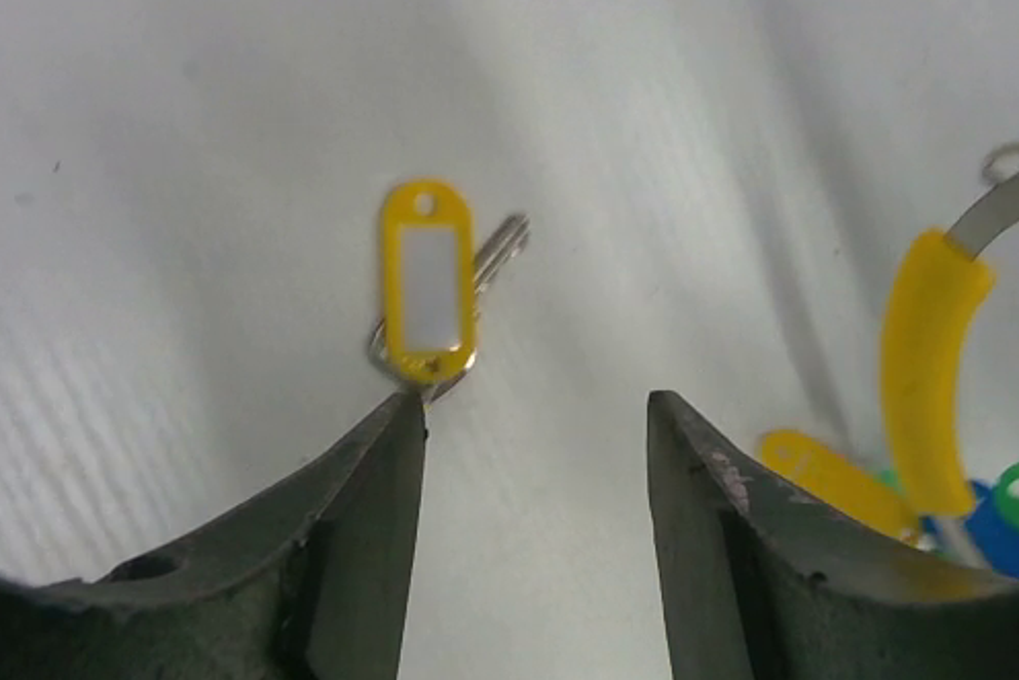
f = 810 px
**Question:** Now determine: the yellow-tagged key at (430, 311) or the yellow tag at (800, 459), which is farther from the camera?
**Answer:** The yellow tag.

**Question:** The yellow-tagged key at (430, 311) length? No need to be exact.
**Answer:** About 2 inches.

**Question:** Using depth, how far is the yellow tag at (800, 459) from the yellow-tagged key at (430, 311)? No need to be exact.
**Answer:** About 5 inches.

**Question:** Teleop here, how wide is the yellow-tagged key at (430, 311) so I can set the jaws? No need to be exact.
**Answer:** About 1 inch.

